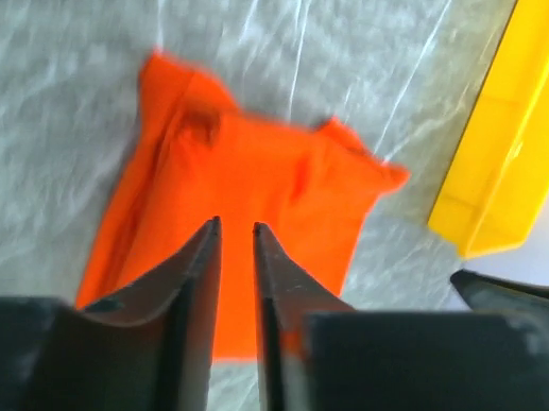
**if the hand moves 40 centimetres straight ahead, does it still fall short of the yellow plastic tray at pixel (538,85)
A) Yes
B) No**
B

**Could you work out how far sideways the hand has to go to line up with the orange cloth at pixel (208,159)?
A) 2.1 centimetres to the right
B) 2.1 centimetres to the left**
B

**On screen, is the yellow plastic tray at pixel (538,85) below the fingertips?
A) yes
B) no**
B

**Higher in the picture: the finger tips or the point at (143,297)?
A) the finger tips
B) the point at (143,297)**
A

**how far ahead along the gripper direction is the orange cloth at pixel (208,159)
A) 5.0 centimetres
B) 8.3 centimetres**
B

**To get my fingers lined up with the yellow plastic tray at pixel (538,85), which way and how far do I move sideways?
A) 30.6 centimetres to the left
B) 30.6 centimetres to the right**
B

